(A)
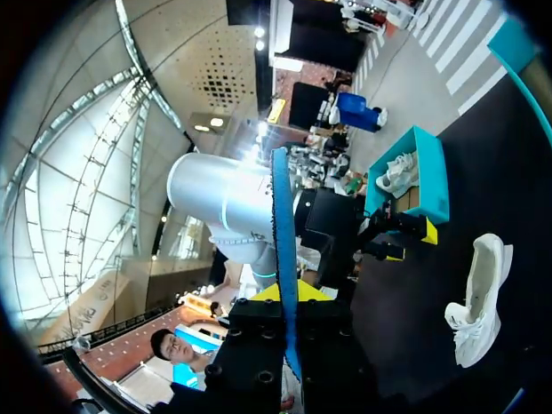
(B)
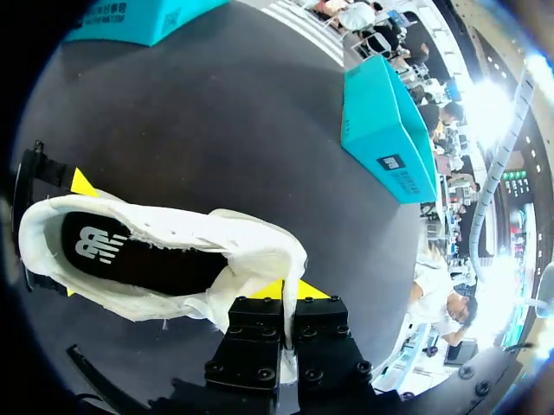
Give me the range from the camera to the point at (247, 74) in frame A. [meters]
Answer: 5.59 m
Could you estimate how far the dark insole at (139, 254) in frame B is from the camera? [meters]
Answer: 0.14 m
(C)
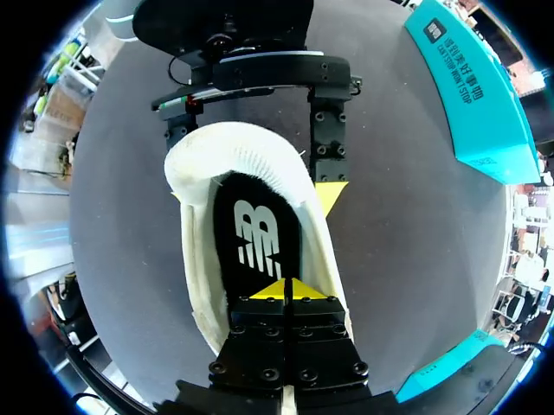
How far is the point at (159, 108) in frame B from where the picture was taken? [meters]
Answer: 0.16 m
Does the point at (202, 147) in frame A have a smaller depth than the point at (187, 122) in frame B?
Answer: no
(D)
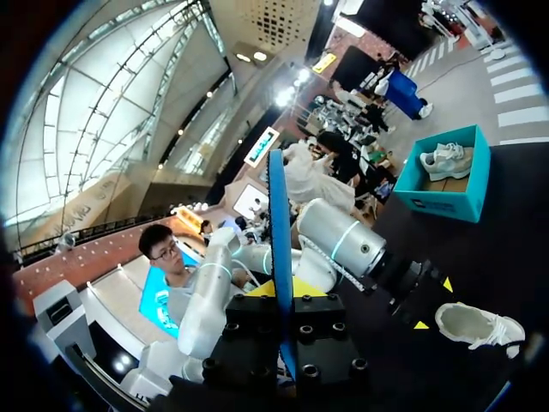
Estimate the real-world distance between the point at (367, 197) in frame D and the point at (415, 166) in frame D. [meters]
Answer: 1.42 m
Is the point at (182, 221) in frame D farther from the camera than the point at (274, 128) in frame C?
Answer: yes
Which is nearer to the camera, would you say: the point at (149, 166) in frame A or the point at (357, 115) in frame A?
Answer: the point at (357, 115) in frame A
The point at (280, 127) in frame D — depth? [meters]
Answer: 6.61 m
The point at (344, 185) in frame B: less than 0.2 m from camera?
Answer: no
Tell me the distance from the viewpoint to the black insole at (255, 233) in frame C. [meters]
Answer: 0.11 m
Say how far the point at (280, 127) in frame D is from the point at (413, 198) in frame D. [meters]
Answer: 6.91 m
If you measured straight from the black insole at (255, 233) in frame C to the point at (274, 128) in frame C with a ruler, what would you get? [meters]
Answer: 0.10 m
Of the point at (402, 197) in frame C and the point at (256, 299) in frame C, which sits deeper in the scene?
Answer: the point at (402, 197) in frame C
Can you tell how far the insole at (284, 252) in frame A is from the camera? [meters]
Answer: 0.09 m
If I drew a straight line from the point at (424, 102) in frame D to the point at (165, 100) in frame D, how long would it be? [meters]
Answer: 5.85 m
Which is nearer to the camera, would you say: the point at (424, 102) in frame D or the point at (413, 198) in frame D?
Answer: the point at (413, 198) in frame D
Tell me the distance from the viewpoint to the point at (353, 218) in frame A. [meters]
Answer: 0.22 m
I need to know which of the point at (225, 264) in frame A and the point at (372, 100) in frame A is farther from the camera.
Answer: the point at (225, 264) in frame A
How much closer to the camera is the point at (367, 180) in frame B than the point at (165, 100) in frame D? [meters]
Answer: 2.91 m
